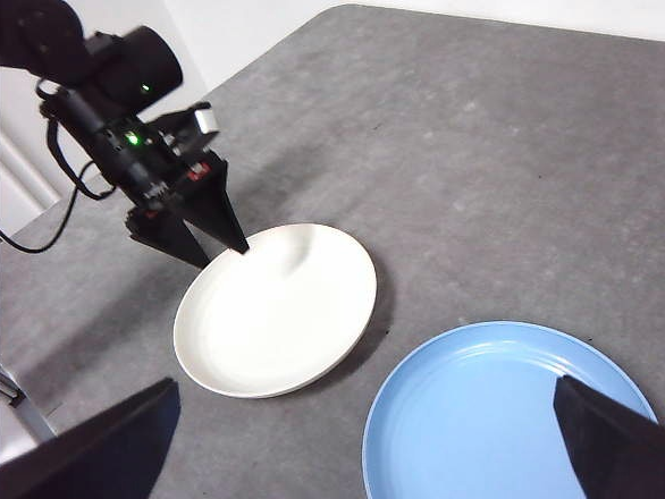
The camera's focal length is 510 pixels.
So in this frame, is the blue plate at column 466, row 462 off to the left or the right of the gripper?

right

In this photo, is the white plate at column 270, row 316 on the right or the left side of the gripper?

left

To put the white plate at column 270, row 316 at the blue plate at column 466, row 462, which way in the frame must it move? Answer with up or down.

down

